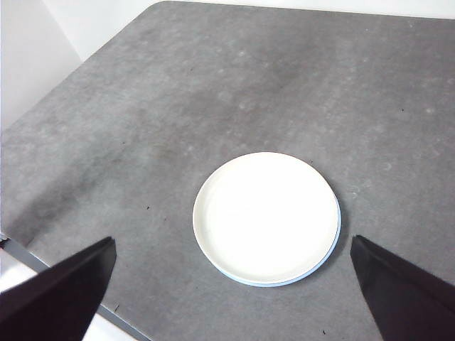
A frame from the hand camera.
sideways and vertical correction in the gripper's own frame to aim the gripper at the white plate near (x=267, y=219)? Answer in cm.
Right: 5.0 cm, then down: 16.6 cm.
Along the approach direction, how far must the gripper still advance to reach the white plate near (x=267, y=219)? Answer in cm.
Approximately 30.4 cm.
